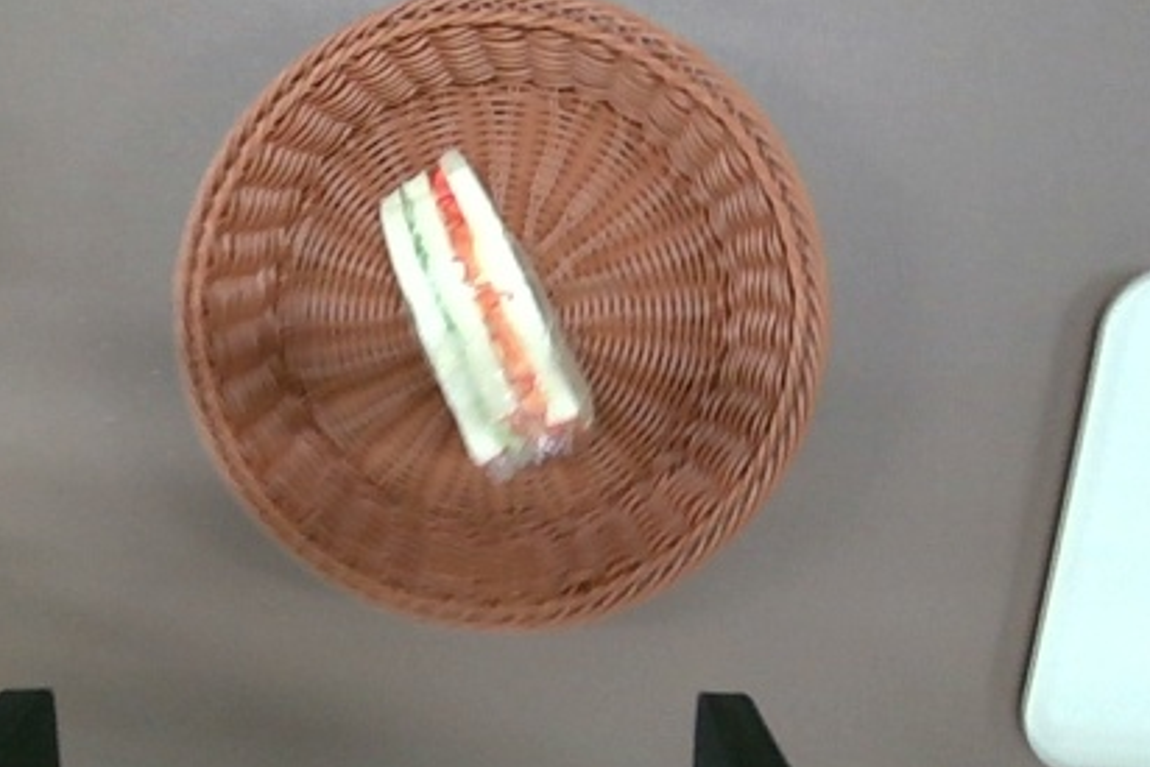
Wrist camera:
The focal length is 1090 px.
Return the name of the smaller real object: the round reddish-brown basket at <266, 430> or the sandwich.
the sandwich
Horizontal direction for moving the sandwich to the round reddish-brown basket at <266, 430>? (left/right)
left
Which way, up or down in the image, would the round reddish-brown basket at <266, 430> have to slide to end up at the sandwich?
up
